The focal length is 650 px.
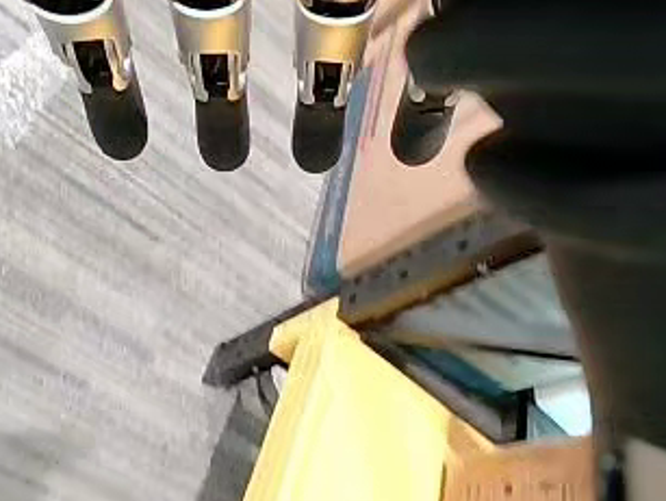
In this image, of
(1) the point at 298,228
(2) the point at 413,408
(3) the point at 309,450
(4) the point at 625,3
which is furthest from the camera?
(1) the point at 298,228

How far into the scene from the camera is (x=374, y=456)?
520 millimetres

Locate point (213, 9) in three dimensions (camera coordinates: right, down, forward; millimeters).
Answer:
(-23, -46, 126)

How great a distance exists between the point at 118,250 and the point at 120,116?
565 millimetres

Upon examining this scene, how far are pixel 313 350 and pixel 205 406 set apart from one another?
0.618ft

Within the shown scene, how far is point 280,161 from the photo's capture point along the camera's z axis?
2.990 ft

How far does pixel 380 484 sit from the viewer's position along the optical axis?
512 mm

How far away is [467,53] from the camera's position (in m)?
0.062

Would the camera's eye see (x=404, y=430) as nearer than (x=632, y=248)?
No

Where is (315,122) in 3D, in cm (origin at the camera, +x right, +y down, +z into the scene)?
(-0.5, -3.3, 16.7)

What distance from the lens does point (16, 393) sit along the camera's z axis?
56.0 centimetres

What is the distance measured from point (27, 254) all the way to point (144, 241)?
0.423 feet

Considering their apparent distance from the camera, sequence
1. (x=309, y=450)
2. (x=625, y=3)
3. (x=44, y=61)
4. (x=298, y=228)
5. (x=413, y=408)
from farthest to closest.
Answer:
(x=298, y=228) > (x=44, y=61) > (x=413, y=408) > (x=309, y=450) > (x=625, y=3)

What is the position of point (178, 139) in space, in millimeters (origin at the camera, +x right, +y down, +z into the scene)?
(-191, -137, 803)

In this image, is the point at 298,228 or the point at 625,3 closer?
the point at 625,3

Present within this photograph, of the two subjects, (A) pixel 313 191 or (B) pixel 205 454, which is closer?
(B) pixel 205 454

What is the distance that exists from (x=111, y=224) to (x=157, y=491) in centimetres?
27.9

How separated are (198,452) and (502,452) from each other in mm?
298

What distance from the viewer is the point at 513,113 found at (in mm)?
64

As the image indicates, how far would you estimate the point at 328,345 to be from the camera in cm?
54.2

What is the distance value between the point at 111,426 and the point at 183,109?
0.410 metres

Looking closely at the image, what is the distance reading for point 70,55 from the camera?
13.2 cm

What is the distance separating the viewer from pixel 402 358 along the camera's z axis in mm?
620
